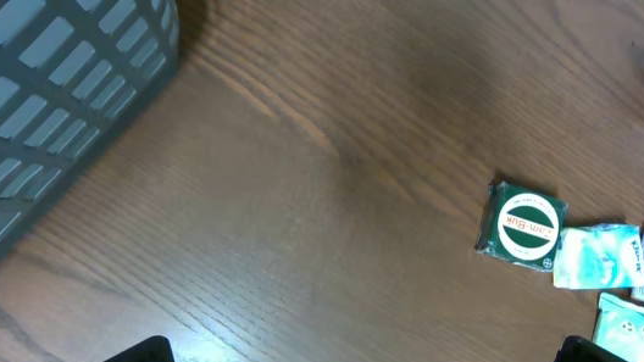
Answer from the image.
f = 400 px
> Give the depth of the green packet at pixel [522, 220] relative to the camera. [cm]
33.1 cm
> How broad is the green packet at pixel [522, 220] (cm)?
6.4 cm
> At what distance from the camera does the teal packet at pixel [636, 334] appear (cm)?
34.5 cm
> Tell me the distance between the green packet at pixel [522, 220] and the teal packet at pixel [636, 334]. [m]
0.147 m
